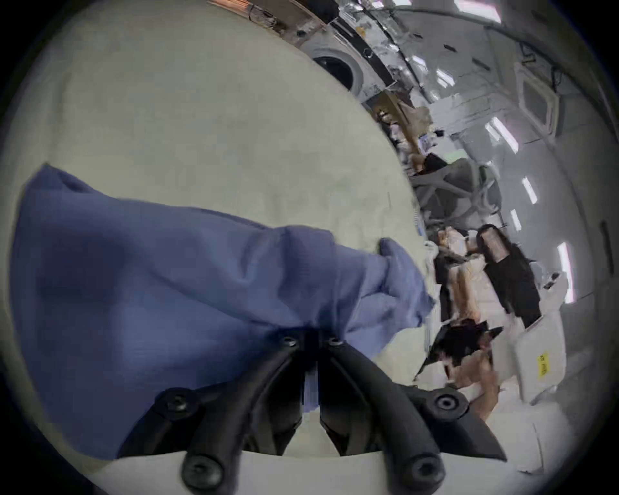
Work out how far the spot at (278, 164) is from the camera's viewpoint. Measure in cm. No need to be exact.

roughly 15 centimetres

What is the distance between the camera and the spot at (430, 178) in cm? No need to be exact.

roughly 92 centimetres

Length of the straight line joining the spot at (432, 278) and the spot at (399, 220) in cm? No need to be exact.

roughly 45 centimetres

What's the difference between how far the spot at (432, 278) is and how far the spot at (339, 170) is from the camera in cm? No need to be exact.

roughly 45 centimetres

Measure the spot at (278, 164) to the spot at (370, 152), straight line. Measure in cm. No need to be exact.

roughly 38 centimetres

